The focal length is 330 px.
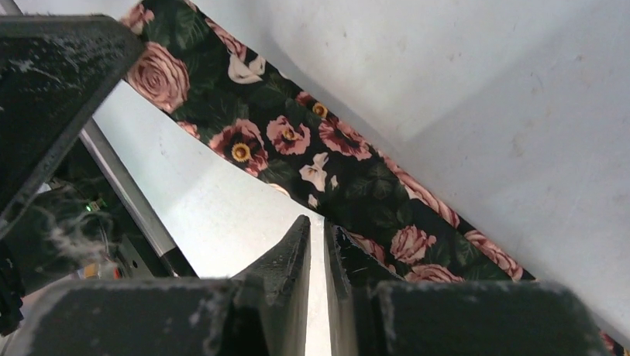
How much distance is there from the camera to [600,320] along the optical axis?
0.112m

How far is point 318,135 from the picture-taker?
0.417 feet

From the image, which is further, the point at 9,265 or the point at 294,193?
the point at 9,265

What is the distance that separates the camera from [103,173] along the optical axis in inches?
9.67

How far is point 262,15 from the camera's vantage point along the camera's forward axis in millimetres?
144

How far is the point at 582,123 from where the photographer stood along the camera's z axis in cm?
9.9

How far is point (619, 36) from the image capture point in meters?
0.089

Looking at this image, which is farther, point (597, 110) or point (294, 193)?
point (294, 193)

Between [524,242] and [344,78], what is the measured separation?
0.296 feet

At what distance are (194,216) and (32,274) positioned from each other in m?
0.101

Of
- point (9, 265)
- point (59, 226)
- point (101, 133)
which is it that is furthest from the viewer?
point (101, 133)

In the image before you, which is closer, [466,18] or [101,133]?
[466,18]

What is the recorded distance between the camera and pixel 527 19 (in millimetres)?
98

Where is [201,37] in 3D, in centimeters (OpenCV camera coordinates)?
(-3.9, -4.9, 11.6)

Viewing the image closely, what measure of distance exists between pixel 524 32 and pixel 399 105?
0.144ft

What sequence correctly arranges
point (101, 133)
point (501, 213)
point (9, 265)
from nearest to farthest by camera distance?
point (501, 213) < point (9, 265) < point (101, 133)

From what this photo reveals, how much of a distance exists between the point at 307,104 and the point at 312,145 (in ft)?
0.056

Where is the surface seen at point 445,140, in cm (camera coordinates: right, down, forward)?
(4.7, -1.4, 12.1)

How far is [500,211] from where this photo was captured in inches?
4.66

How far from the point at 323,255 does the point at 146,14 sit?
12.5cm

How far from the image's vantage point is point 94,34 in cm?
10.1

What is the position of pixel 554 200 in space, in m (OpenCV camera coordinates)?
(0.079, 0.008, 0.108)
